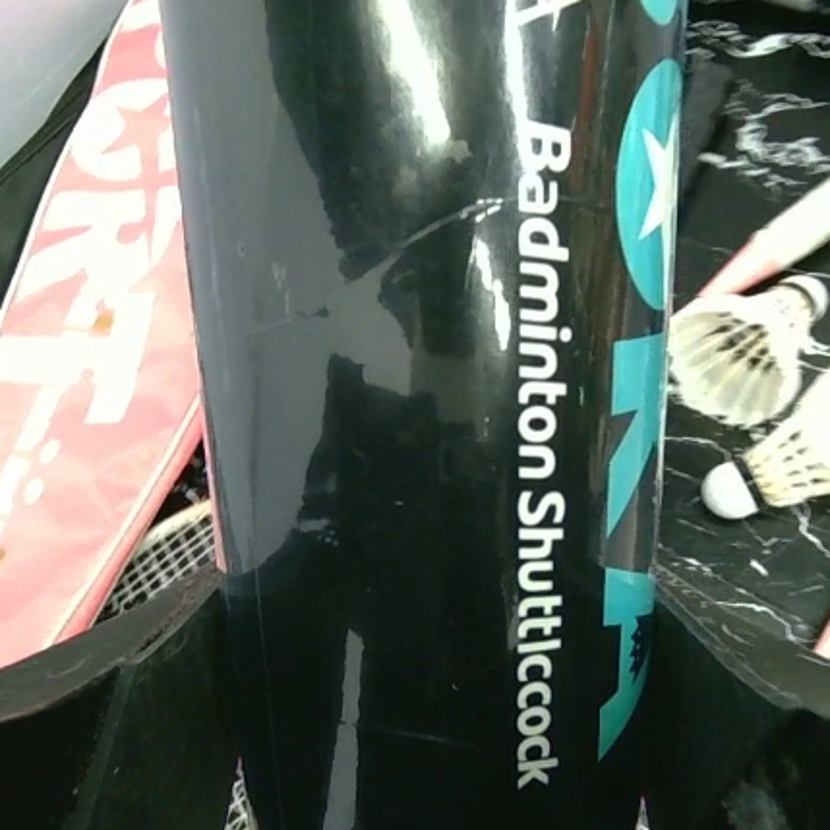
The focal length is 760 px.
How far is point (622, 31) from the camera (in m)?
0.08
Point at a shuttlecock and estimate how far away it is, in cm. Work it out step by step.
Pixel: (736, 347)
Edge pixels: (740, 297), (769, 419)
Span in the image = sqrt((769 - 740)^2 + (419 - 297)^2) = 125 px
True span: about 6.1 cm
Depth = focal length * true span / span in the image = 760 * 6.1 / 125 = 37.1 cm
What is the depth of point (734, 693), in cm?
8.8
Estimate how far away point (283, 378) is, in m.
0.09
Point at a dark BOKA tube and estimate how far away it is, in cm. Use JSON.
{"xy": [430, 184], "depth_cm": 7.8}
